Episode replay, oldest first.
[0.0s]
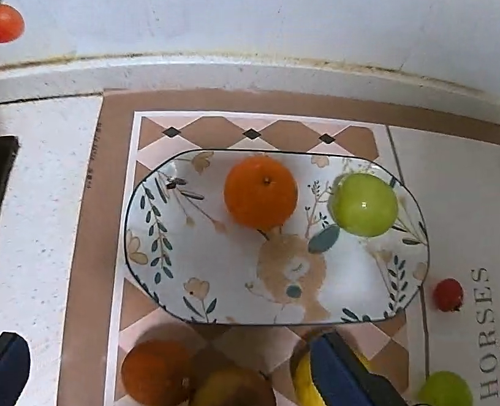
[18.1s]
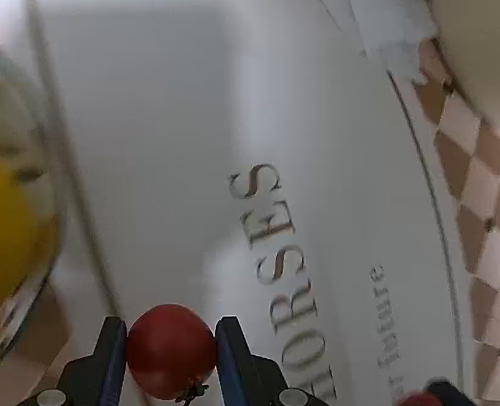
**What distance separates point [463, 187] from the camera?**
27.2 cm

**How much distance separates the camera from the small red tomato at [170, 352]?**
10.0 cm

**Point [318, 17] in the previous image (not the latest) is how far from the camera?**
34.0 cm

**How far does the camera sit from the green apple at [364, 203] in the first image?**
30.7 cm

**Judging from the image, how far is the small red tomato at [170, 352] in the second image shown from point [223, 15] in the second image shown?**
18.9 cm

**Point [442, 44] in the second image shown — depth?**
28.2 cm

